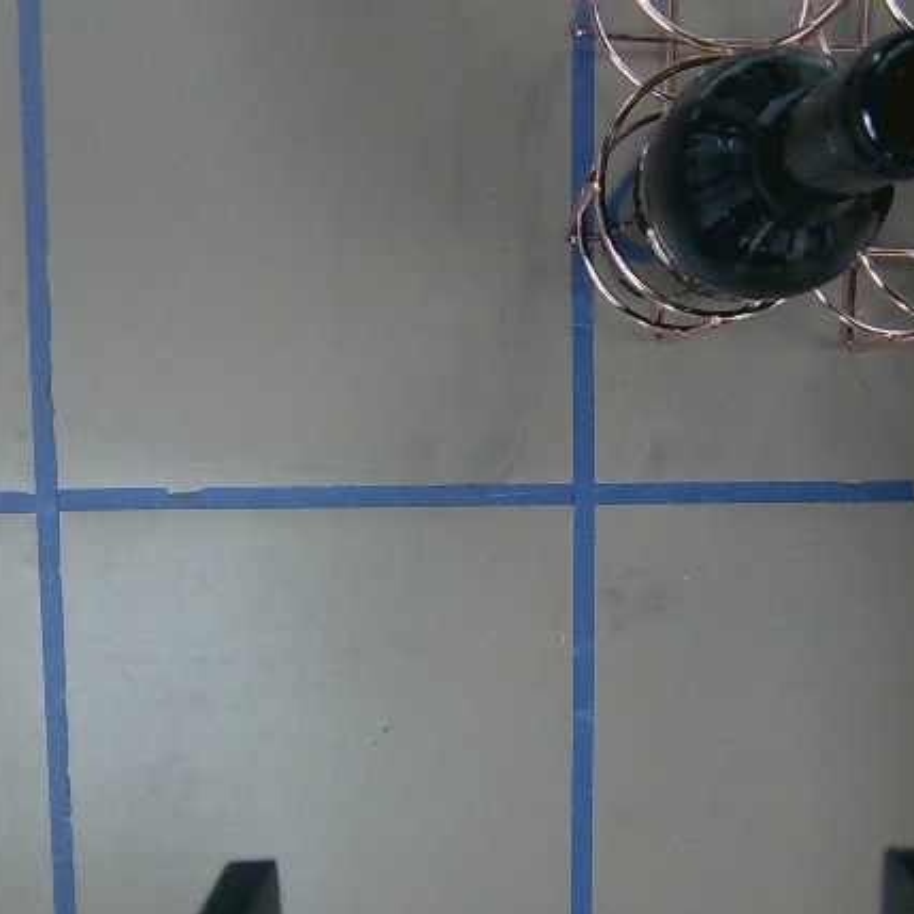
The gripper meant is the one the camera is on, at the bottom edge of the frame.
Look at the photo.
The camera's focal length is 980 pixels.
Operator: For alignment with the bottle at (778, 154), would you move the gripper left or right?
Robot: right
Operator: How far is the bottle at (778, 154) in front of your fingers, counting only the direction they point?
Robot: about 3.6 in
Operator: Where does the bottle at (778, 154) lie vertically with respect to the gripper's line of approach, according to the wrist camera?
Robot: 5.4 in up
